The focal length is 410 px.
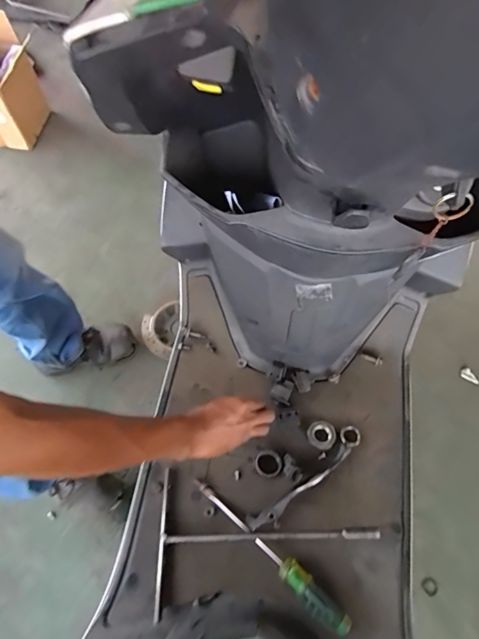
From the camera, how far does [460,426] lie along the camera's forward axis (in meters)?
1.093

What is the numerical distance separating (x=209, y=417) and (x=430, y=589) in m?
0.789

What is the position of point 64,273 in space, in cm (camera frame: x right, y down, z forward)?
(-55.5, -14.5, 133.0)

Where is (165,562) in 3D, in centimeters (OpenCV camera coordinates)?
(-10.4, 34.1, 57.3)

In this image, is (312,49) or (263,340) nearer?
(312,49)

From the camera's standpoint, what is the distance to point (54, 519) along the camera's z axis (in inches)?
39.95

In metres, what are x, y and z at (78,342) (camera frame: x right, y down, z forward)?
(-0.415, 0.059, 1.074)

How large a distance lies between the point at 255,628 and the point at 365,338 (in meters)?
0.476

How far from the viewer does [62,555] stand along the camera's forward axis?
97.1cm

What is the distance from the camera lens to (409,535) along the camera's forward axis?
1.960 feet

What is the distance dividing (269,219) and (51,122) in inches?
64.73

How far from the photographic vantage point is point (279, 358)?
27.43 inches

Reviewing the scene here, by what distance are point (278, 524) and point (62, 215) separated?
1.228 m

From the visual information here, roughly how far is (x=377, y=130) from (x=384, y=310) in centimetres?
58.9

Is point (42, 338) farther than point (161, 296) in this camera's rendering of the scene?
No

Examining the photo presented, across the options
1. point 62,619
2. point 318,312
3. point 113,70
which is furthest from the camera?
point 62,619

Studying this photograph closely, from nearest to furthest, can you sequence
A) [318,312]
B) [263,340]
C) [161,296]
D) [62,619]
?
[318,312] < [263,340] < [62,619] < [161,296]

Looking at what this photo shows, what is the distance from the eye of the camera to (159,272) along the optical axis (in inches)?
52.14

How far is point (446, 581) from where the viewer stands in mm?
939

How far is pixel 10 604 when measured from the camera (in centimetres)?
90.9

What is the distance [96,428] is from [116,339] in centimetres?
78.1

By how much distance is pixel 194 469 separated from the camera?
0.630 metres
